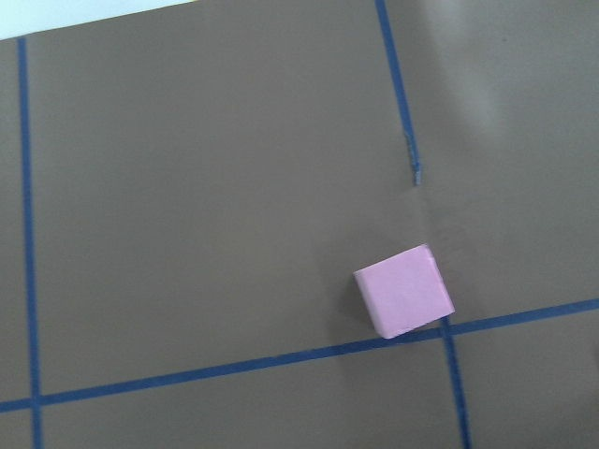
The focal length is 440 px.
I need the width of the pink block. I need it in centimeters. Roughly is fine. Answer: 6 cm.
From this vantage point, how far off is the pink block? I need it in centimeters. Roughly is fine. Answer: 35 cm.
